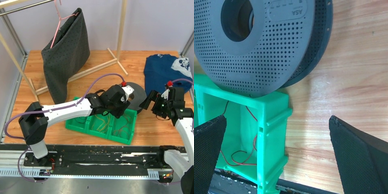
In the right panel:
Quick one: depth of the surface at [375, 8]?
19.3 centimetres.

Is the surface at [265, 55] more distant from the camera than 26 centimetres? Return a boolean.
False

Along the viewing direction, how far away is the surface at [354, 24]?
20.7 centimetres.

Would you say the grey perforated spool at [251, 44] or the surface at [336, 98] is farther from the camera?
The surface at [336, 98].

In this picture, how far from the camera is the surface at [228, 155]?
32.7 centimetres.

